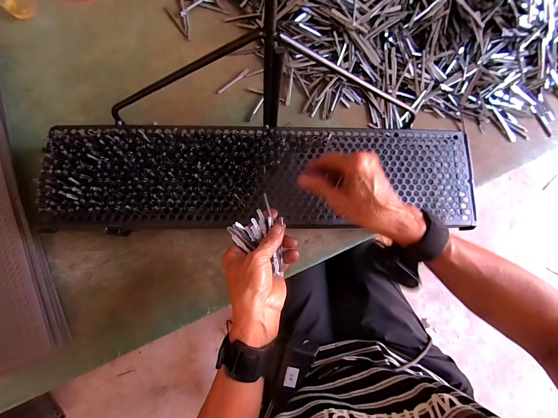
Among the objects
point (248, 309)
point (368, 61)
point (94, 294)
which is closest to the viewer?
point (248, 309)

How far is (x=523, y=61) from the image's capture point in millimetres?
460

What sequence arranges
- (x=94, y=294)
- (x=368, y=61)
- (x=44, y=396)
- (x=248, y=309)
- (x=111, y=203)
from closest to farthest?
(x=248, y=309), (x=111, y=203), (x=94, y=294), (x=368, y=61), (x=44, y=396)

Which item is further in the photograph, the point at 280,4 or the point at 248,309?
the point at 280,4

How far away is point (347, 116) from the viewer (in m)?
0.471

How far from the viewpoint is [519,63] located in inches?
18.09

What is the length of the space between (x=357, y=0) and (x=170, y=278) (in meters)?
0.543

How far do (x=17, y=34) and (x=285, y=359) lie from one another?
26.77 inches

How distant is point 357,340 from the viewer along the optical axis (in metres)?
0.409

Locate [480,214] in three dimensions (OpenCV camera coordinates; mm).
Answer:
(794, 21, 1055)

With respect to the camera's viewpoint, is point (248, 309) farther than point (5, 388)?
No

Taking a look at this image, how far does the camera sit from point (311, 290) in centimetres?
46.9

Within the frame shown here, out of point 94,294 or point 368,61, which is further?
point 368,61

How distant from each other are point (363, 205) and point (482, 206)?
1045 millimetres

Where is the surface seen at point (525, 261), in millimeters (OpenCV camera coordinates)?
(949, 201, 1030)

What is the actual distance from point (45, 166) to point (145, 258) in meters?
0.180

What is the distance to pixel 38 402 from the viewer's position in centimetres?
82.9

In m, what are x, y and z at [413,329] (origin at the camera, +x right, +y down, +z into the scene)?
(0.227, 0.203, 0.451)

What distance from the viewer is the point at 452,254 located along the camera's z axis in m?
0.273

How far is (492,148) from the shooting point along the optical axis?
472 mm

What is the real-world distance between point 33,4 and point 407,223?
0.711 m

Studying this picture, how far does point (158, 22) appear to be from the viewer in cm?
47.9

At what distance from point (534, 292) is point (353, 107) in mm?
355
